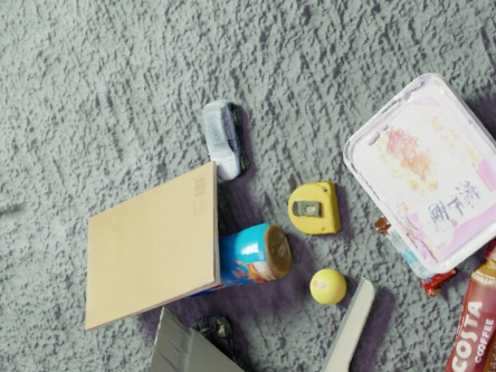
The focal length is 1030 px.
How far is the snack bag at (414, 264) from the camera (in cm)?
109.8
